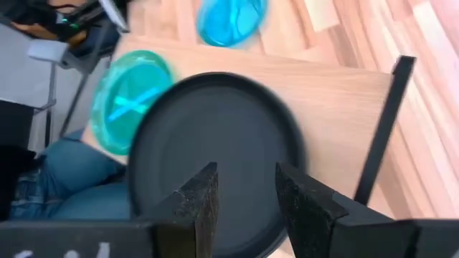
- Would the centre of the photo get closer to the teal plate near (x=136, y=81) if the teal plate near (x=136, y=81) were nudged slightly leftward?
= no
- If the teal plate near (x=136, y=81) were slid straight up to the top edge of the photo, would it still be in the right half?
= no
